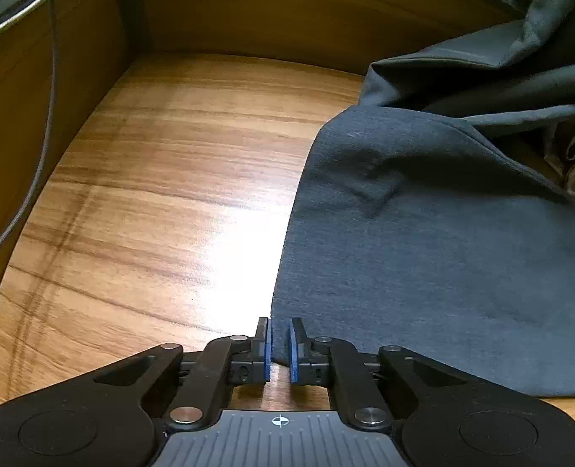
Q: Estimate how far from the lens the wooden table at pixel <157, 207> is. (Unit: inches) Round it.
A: 8
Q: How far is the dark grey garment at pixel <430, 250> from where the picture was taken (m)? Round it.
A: 0.17
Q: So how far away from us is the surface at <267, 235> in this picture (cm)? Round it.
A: 19
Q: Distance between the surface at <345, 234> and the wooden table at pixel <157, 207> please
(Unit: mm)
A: 121
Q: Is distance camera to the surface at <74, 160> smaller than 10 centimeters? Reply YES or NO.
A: NO
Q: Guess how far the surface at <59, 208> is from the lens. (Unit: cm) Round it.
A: 19
